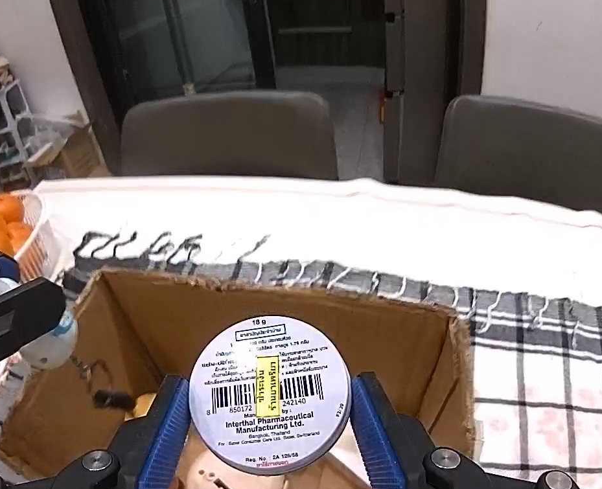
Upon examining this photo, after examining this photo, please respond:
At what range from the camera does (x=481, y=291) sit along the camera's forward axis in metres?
0.40

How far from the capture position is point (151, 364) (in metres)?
0.31

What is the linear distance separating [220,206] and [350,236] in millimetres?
189

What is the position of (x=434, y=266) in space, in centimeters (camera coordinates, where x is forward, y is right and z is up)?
(43.2, 15.0, -2.3)

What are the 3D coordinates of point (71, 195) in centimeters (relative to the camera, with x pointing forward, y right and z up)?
(63.2, -40.8, 9.7)

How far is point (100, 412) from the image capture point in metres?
0.24

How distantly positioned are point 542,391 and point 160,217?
518mm

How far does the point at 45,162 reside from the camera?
1.41m

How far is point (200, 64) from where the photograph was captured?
1.43 metres

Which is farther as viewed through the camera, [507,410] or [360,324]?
[507,410]

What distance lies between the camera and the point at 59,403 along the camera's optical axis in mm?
200

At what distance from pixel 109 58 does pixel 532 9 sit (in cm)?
159.6

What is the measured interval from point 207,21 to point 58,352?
149.1 cm

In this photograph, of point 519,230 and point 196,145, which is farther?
point 196,145

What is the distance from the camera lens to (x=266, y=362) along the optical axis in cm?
11.5

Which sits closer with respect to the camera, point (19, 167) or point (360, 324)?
point (360, 324)

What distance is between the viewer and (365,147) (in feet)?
6.86

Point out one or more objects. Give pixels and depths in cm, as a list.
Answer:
- round tin (271, 403): 10.7 cm
- plaid cloth (587, 385): 29.7 cm
- box (454, 372): 18.7 cm
